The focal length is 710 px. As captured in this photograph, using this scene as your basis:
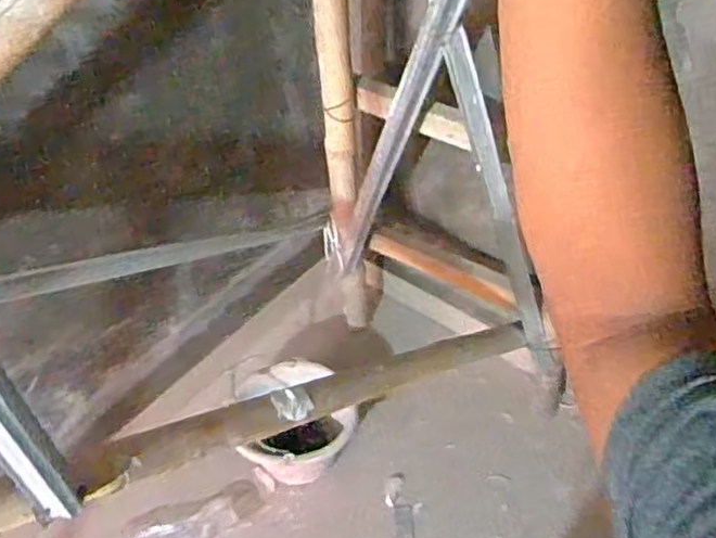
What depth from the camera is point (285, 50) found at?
5.192ft

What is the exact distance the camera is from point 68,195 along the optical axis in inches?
56.56

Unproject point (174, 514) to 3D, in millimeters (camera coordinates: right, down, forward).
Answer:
(-430, 574, 1635)

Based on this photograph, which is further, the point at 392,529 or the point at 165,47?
the point at 392,529

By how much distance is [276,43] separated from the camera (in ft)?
5.14

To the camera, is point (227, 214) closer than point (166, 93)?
No

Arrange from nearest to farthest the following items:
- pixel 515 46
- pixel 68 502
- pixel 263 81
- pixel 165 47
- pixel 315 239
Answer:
pixel 515 46, pixel 68 502, pixel 165 47, pixel 263 81, pixel 315 239

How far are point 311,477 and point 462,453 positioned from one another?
1.187 ft

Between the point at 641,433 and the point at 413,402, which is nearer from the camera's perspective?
the point at 641,433

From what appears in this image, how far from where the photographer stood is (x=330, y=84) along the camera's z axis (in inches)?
55.10

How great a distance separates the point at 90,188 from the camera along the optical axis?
1.47m

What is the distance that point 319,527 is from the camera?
1637 mm

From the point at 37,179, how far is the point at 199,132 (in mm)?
366

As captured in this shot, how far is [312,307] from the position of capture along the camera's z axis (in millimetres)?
1921

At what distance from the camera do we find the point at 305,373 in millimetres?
1677

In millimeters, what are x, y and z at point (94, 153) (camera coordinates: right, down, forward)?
(-537, -235, 1449)

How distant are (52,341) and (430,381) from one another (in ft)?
2.79

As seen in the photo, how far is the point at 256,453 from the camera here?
1653 mm

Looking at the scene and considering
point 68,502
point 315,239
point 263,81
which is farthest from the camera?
point 315,239

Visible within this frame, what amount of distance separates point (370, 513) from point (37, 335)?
0.84 meters

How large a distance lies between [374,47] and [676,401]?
135.1 centimetres

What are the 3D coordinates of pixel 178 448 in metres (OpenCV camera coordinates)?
(-0.422, 0.422, 1.649)

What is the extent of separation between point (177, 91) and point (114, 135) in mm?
162
